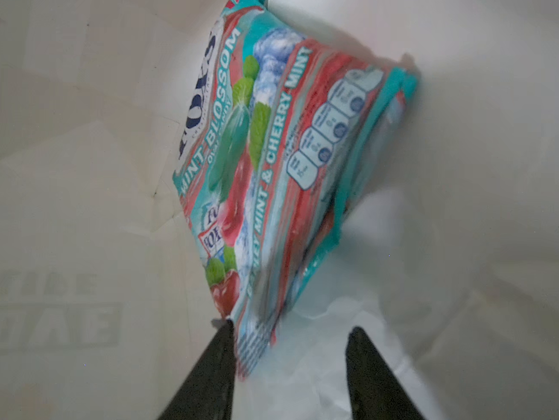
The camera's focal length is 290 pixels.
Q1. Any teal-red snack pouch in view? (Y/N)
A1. Y

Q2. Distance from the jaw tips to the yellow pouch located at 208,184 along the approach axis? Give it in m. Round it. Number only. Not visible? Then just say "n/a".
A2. n/a

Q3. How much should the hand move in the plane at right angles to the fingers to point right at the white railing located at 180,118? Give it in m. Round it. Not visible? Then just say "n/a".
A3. n/a

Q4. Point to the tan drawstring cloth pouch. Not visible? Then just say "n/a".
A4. n/a

